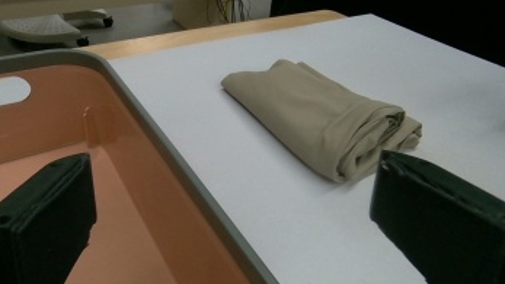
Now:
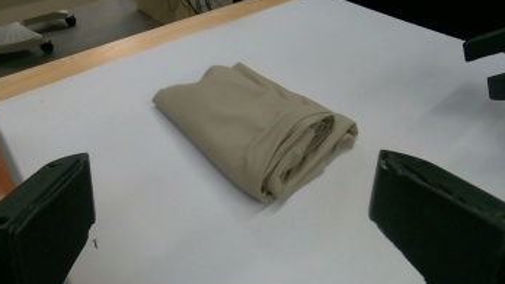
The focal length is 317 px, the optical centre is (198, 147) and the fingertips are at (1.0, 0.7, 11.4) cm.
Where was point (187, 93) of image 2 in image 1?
[258, 79]
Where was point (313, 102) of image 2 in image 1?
[380, 101]
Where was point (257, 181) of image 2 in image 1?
[334, 159]
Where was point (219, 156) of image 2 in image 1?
[293, 135]
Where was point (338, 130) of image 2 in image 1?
[405, 129]
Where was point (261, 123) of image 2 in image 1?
[336, 109]
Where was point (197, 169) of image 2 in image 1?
[266, 147]
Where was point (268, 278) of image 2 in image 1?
[344, 249]
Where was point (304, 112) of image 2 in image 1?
[379, 104]
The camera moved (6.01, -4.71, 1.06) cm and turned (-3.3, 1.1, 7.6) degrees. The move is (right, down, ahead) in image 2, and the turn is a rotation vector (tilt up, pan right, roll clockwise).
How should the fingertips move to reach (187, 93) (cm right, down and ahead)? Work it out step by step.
Same point in image 1: (258, 79)
Lens distortion: small
Without the rotation = (258, 79) rotated by (3.3, -1.1, -7.6) degrees = (242, 53)
Disparity in x = 242 - 187 = 55 px
Pixels from centre = 242 - 198 = 44 px
Depth = (focal length * move right - pixels from centre * move ahead) / disparity = (317 * 6.01 - 44 * 1.06) / 55 = (1905.17 - 46.64) / 55 = 1858.53 / 55 = 33.8 cm
Right of the camera = (x - centre x) * depth / focal length = (187 - 198) * 33.8 / 317 = -1.2 cm
Down from the camera = (y - centre y) * depth / focal length = (93 - 147) * 33.8 / 317 = -5.8 cm
Offset = (right, down, depth) - fingertips = (-1.2, -5.8, 33.8) - (1.0, 0.7, 11.4) = (-2.2, -6.5, 22.4) cm
Between the fingers? no
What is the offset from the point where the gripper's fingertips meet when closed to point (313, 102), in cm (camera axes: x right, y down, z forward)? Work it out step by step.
Same point in image 1: (380, 101)
Lens distortion: small
Without the rotation = (380, 101) rotated by (3.3, -1.1, -7.6) degrees = (365, 59)
Disparity in x = 365 - 313 = 52 px
Pixels from centre = 365 - 198 = 167 px
Depth = (focal length * move right - pixels from centre * move ahead) / disparity = (317 * 6.01 - 167 * 1.06) / 52 = (1905.17 - 177.02) / 52 = 1728.15 / 52 = 33.2 cm
Right of the camera = (x - centre x) * depth / focal length = (313 - 198) * 33.2 / 317 = 12.0 cm
Down from the camera = (y - centre y) * depth / focal length = (102 - 147) * 33.2 / 317 = -4.7 cm
Offset = (right, down, depth) - fingertips = (12.0, -4.7, 33.2) - (1.0, 0.7, 11.4) = (11.0, -5.4, 21.8) cm
Between the fingers? no
